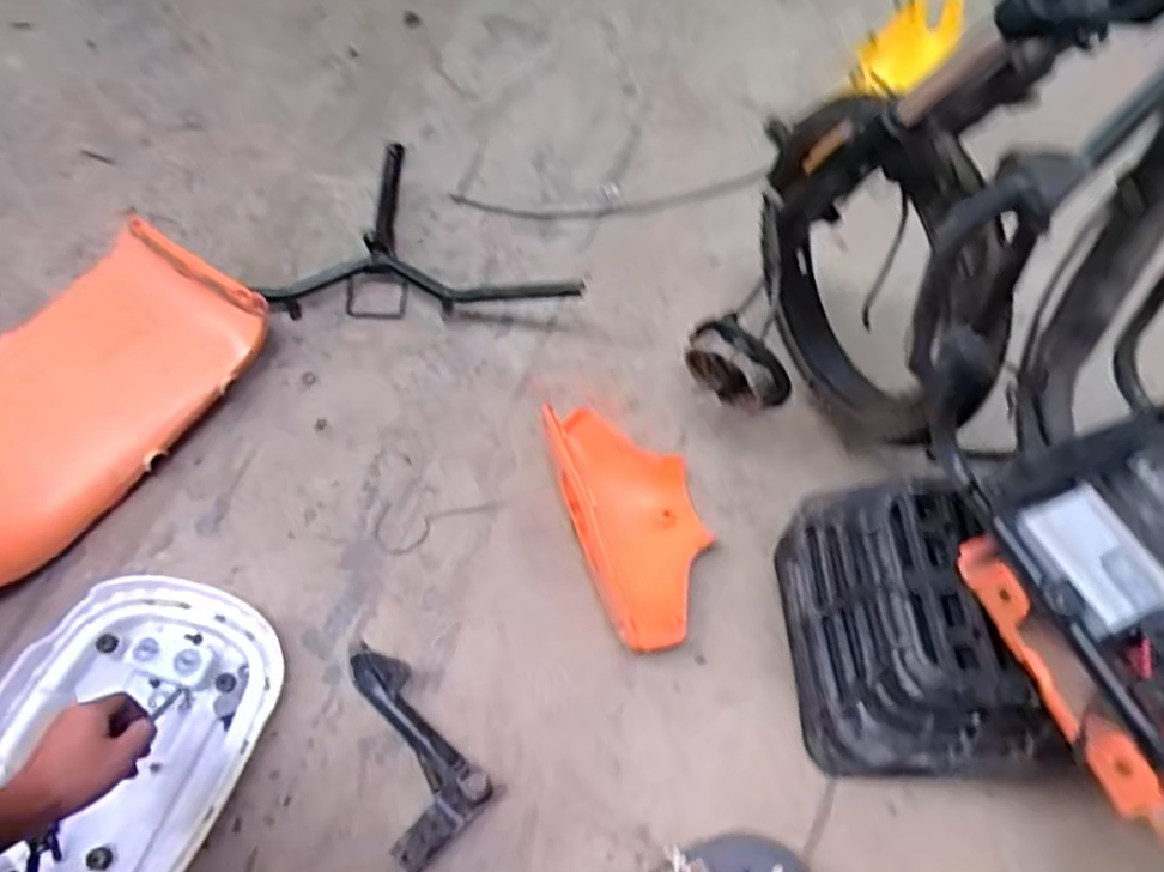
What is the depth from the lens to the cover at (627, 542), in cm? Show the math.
Edges: (583, 407), (670, 648)
True size parallel to the image plane ≈ 28.6 cm
Size in pixels = √((670 − 583)² + (648 − 407)²) = 256 px
Focal length ≈ 830 px
Distance = focal length × true size ÷ size in pixels = 830 × 28.6 ÷ 256 = 92.7 cm
